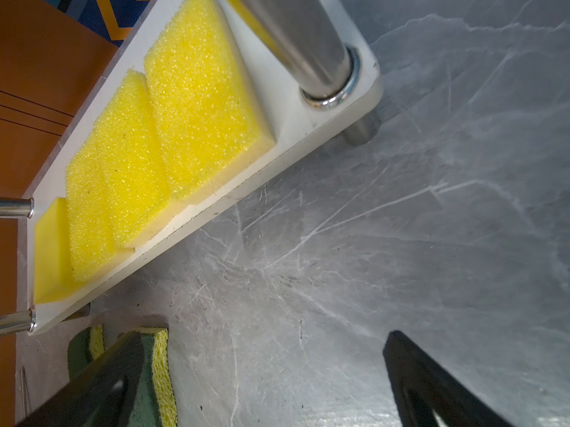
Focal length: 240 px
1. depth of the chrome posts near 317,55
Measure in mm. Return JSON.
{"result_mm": 91}
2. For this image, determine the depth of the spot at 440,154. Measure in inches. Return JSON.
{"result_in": 6.0}
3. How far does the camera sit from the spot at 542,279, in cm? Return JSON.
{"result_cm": 12.8}
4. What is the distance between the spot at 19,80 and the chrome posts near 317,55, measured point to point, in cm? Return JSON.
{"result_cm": 60.4}
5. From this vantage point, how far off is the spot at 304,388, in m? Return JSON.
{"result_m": 0.182}
